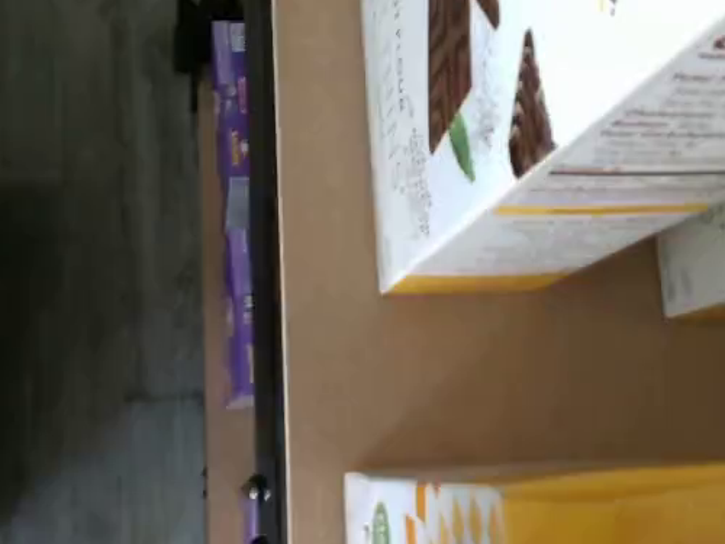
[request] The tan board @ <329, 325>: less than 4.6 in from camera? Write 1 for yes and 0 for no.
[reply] 0
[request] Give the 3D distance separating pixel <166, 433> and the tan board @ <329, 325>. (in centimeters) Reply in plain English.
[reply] Measured in 3D, the distance from pixel <166, 433> to the tan board @ <329, 325> is 72.4 cm.
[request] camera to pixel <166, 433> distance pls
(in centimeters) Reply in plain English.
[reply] The estimated depth of pixel <166, 433> from the camera is 93.6 cm.
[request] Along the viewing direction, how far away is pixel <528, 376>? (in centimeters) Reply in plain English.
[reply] Pixel <528, 376> sits 26.5 cm from the camera.
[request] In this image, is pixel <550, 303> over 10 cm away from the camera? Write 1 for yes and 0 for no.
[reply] 1
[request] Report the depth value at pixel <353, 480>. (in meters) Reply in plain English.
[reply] Pixel <353, 480> sits 0.235 m from the camera.
